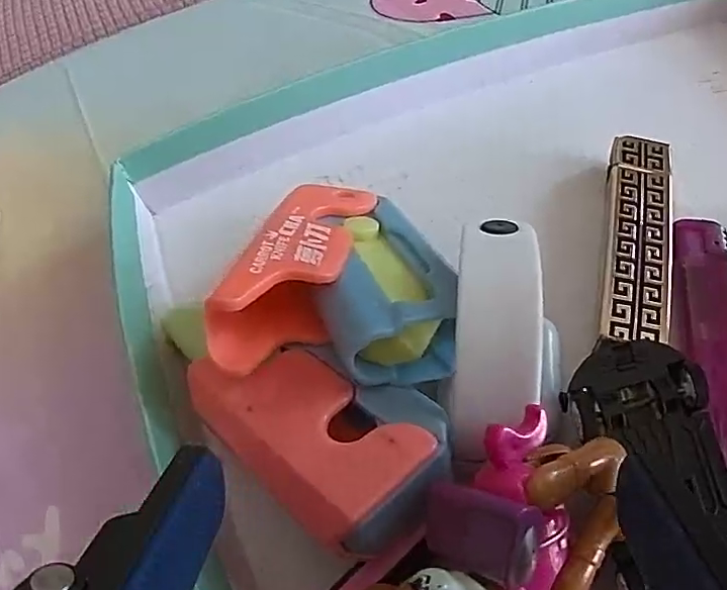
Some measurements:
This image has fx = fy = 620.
Which is nearer to us in this shot, the point at column 585, row 520 or the gold patterned bar at column 636, row 256? Tell me briefly.

The point at column 585, row 520 is the nearer one.

The point at column 511, row 176 — depth? Tell me briefly.

Roughly 20.8 cm.

How far away does the shallow teal-rimmed tray at column 128, row 246 sit from the point where this was shot? Tell me briefly.

I'd say 18.6 cm.

Need to know the nearer one: the point at column 305, row 555 or the point at column 378, row 92. Tell me briefly.

That's the point at column 305, row 555.

Do you think the purple lighter at column 712, row 336 or the black toy car at column 661, row 427 is closer to the camera? Tell me briefly.

The black toy car is closest.

what's the real distance the point at column 378, row 92 to the point at column 495, row 113
Tell me briefly.

Looks like 4.5 cm.

Find the distance between the point at column 659, row 332 and the camera. Tell me briefly.

Somewhere near 15.5 cm.

Checking: how far is the point at column 495, row 113 from my camera right now? Tell me briefly.

Somewhere near 22.4 cm.

